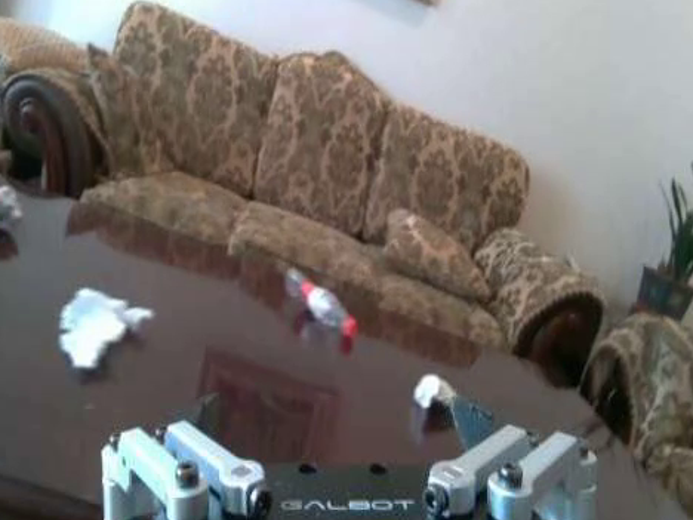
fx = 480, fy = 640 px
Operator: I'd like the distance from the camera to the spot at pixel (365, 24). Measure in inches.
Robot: Approximately 97.8 inches.
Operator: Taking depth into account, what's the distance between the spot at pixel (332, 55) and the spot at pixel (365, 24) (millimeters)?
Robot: Approximately 233 millimeters.
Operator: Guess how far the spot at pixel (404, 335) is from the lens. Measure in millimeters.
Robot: Approximately 1285 millimeters.
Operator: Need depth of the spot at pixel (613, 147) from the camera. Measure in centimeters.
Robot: Approximately 271.8 centimeters.
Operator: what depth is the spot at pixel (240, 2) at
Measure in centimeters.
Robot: Approximately 239.6 centimeters.
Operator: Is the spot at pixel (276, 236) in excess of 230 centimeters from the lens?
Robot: No.
